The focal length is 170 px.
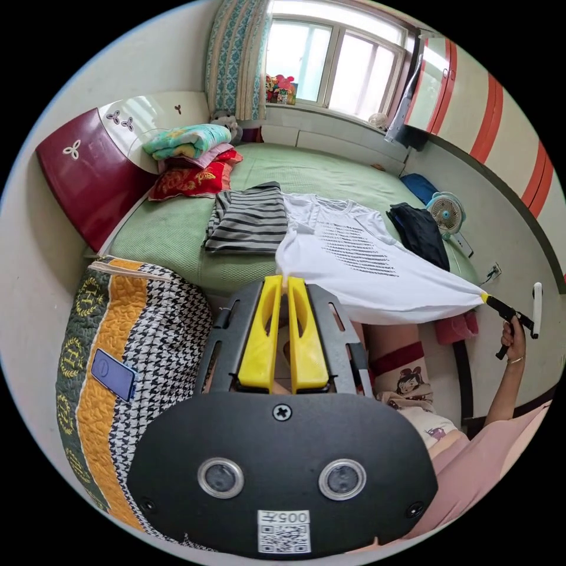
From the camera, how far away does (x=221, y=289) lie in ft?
2.020

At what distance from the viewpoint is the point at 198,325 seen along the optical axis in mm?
686

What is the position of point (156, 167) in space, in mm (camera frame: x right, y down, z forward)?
(-816, -757, 685)

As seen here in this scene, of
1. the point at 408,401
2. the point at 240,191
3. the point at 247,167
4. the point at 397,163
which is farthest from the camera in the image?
the point at 397,163

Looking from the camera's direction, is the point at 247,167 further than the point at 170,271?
Yes

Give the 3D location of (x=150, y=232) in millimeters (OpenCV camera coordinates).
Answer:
(-634, -255, 601)

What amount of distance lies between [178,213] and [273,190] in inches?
20.06

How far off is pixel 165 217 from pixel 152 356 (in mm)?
662

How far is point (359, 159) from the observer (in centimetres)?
175.6

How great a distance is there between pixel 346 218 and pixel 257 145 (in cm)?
156.3

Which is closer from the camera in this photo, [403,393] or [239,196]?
[403,393]

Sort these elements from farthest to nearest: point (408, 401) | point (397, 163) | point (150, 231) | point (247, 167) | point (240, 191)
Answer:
point (397, 163) > point (247, 167) > point (240, 191) > point (150, 231) > point (408, 401)

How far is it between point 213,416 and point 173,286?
638 mm

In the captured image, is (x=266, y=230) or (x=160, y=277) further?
(x=266, y=230)

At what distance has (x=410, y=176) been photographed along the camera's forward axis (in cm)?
157.3

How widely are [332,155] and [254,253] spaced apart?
1980 mm

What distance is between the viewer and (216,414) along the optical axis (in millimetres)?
46

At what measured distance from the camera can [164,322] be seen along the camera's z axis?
0.501 metres

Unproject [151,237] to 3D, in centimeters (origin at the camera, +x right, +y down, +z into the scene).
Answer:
(-60.5, -22.1, 58.3)

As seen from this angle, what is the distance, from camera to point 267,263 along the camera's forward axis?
2.061ft

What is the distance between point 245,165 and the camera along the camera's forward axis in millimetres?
1115

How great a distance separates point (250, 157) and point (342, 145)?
4.303ft

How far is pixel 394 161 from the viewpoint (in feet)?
5.617
